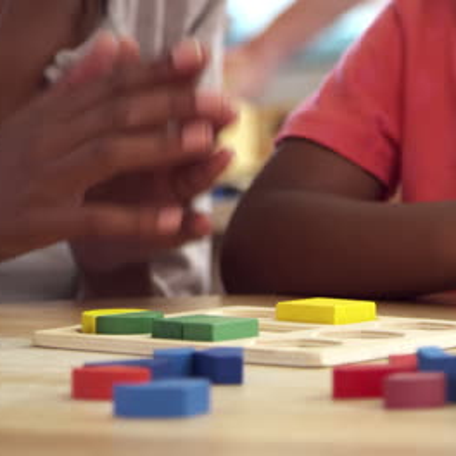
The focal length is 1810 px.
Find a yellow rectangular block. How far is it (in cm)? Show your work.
Location: (327, 311)
Edge pixels: (277, 311), (375, 311)
Apparent size = 375 − 277 = 98 px
Physical size ≈ 5.3 cm
Depth = focal length × physical size / apparent size = 1810 × 5.3 / 98 = 97.9 cm
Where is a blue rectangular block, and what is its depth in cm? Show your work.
Location: (163, 399)
Edge pixels: (114, 403), (209, 394)
Apparent size = √((209 − 114)² + (403 − 394)²) = 95 px
Physical size ≈ 3.7 cm
Depth = focal length × physical size / apparent size = 1810 × 3.7 / 95 = 70.5 cm
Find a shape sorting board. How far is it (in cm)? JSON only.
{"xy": [296, 337], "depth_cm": 90.4}
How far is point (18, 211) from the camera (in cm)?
115.8
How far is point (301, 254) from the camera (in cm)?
132.9
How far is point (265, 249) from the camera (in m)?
1.36
